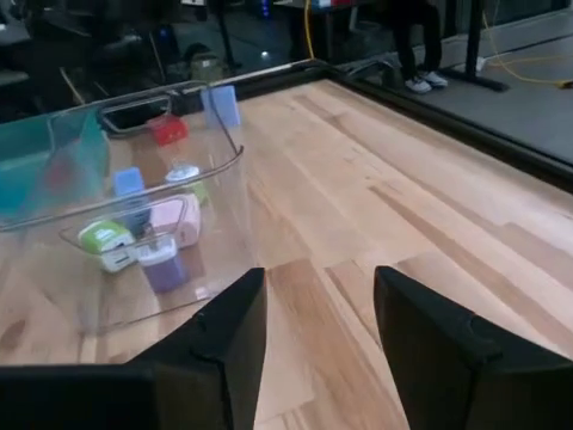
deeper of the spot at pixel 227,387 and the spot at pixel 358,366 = spot at pixel 358,366
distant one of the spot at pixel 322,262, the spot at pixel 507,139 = spot at pixel 507,139
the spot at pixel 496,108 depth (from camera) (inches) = 109
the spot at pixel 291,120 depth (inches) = 24
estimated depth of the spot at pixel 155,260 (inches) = 11
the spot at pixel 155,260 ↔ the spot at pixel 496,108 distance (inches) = 121
